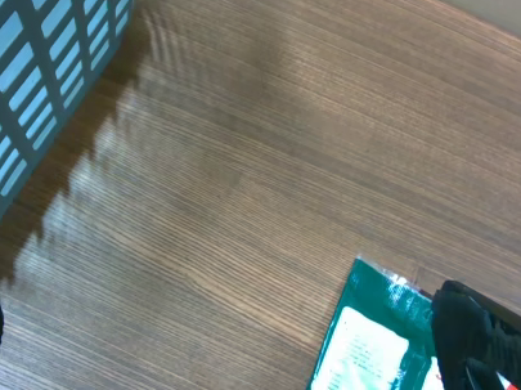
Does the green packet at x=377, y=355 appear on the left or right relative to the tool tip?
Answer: right
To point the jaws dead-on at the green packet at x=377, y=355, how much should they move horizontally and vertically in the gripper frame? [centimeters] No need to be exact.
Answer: right 11, down 19
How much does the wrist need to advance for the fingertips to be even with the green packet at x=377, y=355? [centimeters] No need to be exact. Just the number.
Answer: 14
